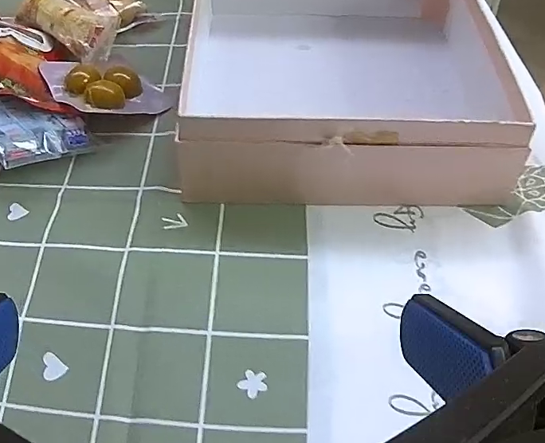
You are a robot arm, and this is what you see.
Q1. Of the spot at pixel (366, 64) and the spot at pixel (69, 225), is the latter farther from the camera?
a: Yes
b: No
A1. b

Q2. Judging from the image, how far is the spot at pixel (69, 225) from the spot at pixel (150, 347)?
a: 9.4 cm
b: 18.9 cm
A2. a

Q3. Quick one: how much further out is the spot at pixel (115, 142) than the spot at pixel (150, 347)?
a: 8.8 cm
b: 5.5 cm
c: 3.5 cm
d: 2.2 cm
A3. a

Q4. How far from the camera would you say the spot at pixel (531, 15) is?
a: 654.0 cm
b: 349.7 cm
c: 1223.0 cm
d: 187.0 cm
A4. d

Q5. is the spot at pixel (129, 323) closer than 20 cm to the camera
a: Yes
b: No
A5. b

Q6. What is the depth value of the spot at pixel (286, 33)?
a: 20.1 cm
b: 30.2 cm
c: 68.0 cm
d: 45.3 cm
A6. d

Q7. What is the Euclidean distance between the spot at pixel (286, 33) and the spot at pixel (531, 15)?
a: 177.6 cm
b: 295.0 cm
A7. a

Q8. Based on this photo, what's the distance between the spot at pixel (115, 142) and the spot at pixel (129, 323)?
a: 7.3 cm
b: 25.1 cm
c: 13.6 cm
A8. c

